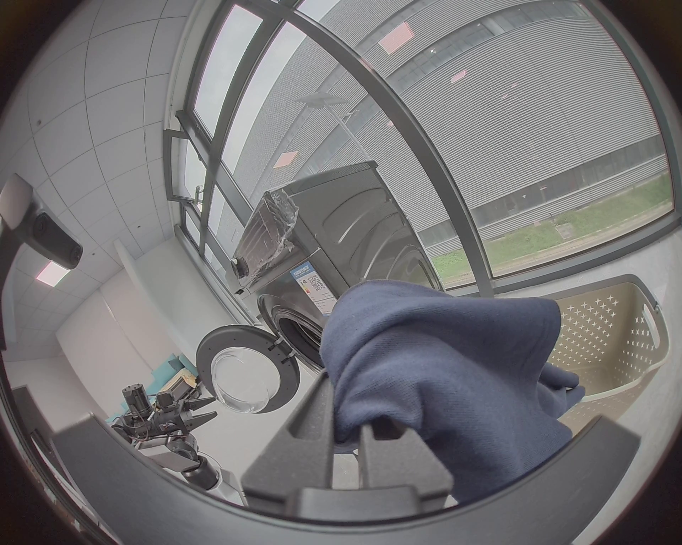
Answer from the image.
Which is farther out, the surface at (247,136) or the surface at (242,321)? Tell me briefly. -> The farther one is the surface at (242,321).
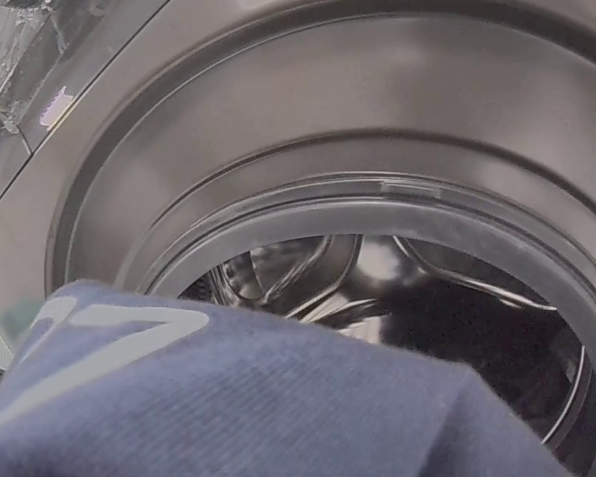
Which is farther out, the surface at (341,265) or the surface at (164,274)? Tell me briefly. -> The farther one is the surface at (341,265).
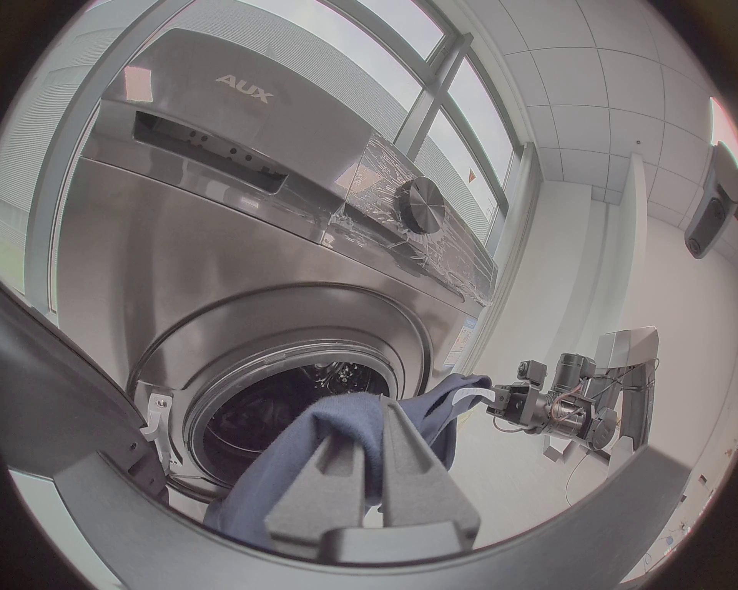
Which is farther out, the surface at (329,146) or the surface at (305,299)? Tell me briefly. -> The farther one is the surface at (305,299).
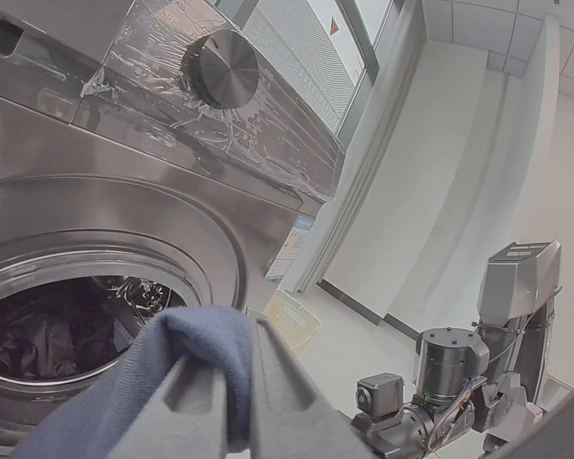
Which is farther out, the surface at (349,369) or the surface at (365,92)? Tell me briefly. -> The farther one is the surface at (365,92).
